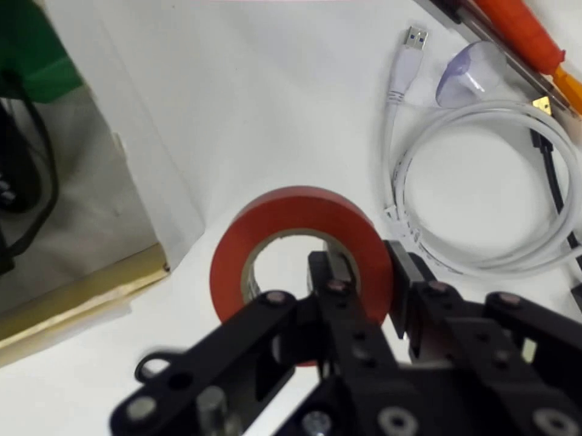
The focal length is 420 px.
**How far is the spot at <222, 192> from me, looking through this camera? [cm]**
~28.2 cm.

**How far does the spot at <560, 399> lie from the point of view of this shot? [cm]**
~7.6 cm.

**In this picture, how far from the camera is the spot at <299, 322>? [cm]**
~12.0 cm.

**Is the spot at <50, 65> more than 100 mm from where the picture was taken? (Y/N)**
Y.

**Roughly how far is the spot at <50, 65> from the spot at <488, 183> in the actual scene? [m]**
~0.277 m.

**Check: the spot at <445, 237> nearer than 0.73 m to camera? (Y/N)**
Y.

